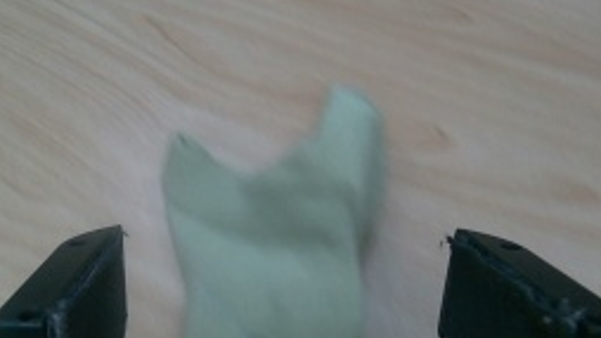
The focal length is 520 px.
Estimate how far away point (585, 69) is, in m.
0.189
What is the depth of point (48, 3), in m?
0.244
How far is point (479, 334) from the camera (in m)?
0.090
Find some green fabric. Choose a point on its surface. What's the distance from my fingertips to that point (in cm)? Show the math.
Where the fingertips would meet: pixel (273, 280), depth ≈ 11.2 cm
Green fabric: pixel (270, 228), depth ≈ 15.7 cm
Ahead = object depth - fingertip depth = 15.7 - 11.2 = 4.5 cm
Right of the fingertips ≈ 0.3 cm
Down from the fingertips ≈ -1.3 cm
Straight-line distance = √(ahead² + right² + down²) = √(4.5² + 0.3² + (-1.3)²) = 4.7 cm
